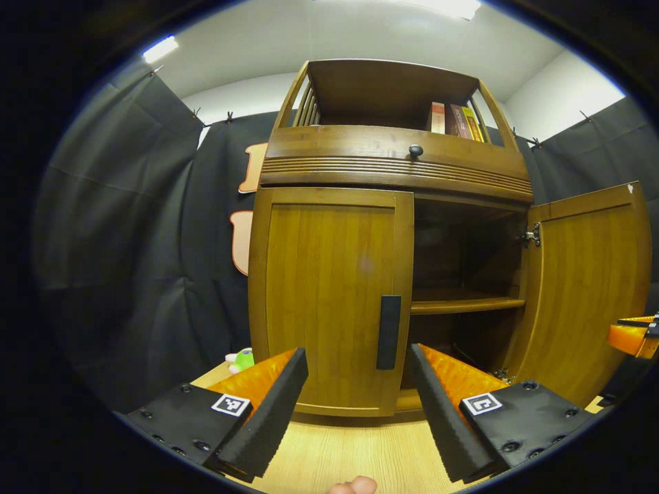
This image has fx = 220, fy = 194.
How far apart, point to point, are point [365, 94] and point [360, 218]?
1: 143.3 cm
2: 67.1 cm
2
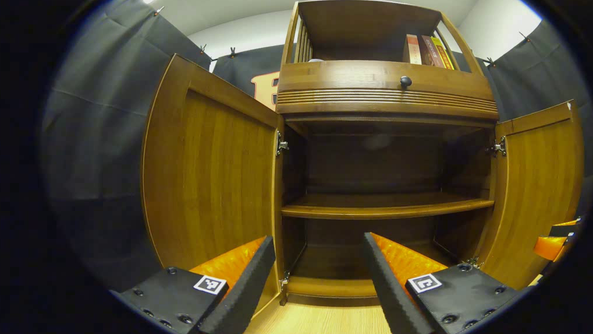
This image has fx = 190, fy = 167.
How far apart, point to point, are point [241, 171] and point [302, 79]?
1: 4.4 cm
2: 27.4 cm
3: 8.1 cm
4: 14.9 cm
2
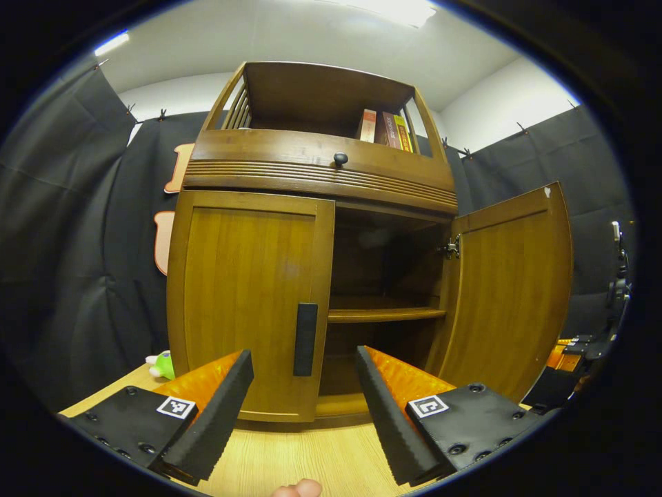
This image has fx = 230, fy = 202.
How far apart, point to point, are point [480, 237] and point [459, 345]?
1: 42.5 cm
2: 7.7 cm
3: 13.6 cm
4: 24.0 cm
4
